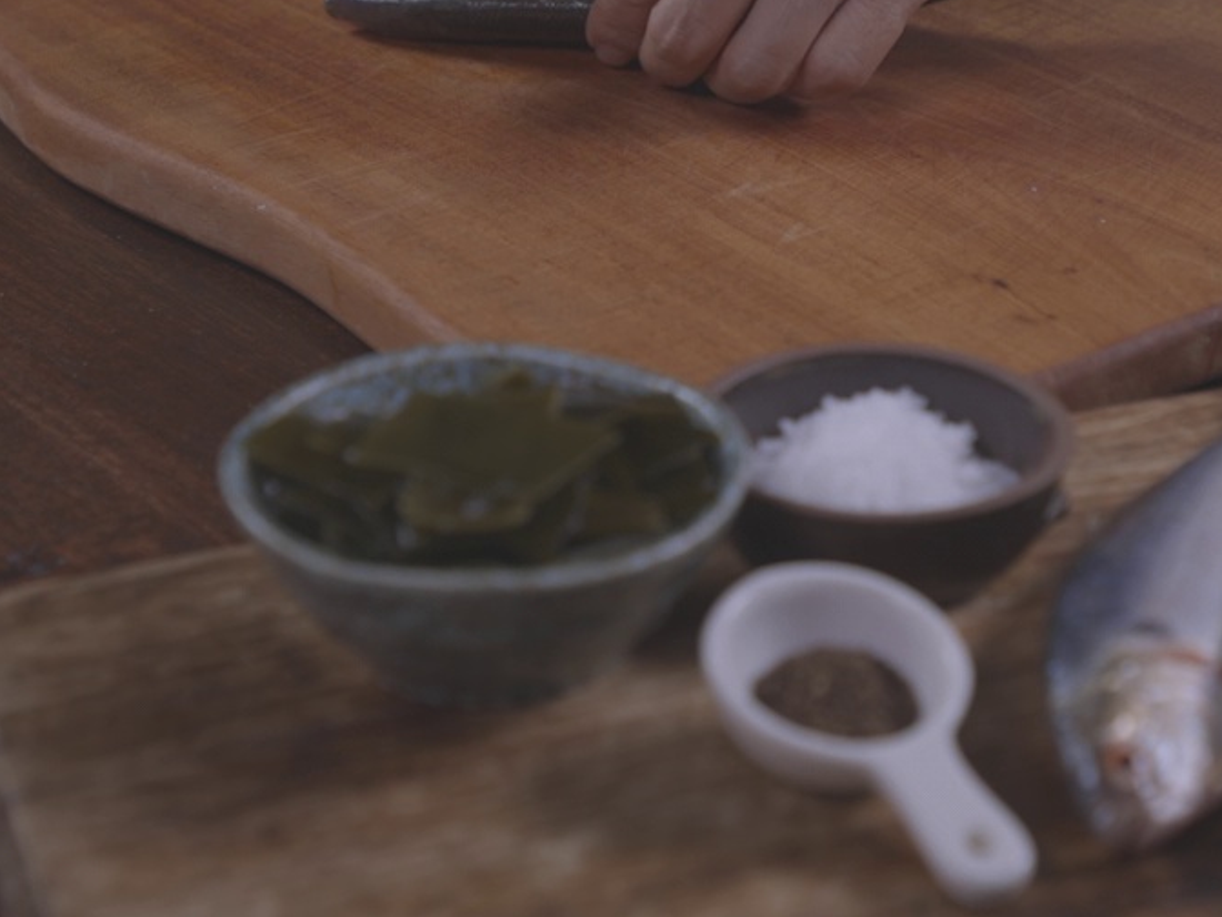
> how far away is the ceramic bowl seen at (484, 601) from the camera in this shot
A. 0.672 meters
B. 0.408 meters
A. 0.672 meters
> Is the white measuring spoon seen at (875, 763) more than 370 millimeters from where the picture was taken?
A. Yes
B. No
A. Yes
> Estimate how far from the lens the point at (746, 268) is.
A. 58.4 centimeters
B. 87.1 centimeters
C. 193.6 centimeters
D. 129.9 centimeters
B. 87.1 centimeters
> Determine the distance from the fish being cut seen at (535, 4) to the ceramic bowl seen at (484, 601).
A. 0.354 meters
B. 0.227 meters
A. 0.354 meters
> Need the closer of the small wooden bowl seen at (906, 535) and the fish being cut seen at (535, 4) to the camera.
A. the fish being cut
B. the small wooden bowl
B. the small wooden bowl
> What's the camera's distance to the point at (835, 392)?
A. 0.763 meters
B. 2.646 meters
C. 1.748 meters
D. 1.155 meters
A. 0.763 meters
